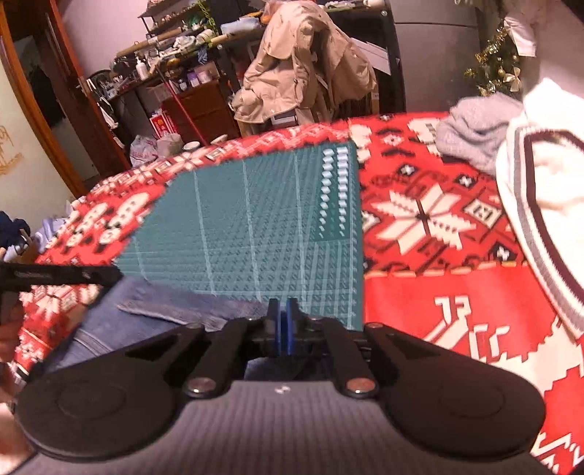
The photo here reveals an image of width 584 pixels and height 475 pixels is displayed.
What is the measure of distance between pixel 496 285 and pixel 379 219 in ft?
0.440

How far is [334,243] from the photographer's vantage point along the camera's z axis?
0.843 ft

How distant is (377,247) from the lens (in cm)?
24.0

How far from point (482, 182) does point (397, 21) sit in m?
1.100

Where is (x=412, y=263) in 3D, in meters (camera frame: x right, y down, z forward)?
(0.109, 0.017, 0.216)

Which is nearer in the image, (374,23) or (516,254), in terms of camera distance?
(516,254)

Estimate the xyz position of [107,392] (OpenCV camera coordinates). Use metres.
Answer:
(-0.040, 0.034, 0.046)

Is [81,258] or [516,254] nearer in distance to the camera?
[516,254]

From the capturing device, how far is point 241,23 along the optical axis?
120.9cm

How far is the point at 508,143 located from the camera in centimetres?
21.5

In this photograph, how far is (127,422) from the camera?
39 mm

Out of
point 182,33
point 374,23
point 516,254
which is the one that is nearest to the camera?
point 516,254

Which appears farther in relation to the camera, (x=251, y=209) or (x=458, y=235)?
(x=251, y=209)

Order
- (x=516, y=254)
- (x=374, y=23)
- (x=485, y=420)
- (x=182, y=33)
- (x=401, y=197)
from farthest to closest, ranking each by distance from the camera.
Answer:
(x=182, y=33) > (x=374, y=23) > (x=401, y=197) > (x=516, y=254) > (x=485, y=420)

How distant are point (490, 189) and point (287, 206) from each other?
0.247 m

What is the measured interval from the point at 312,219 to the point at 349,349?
22.6cm

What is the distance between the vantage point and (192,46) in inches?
59.67

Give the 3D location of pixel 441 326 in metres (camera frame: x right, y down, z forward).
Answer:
(0.114, 0.060, 0.169)

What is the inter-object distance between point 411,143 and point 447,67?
3.409 ft

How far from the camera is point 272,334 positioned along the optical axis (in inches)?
3.63

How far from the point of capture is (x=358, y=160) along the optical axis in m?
0.355

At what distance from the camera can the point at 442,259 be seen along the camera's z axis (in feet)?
0.683

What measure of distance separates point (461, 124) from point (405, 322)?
0.295 metres
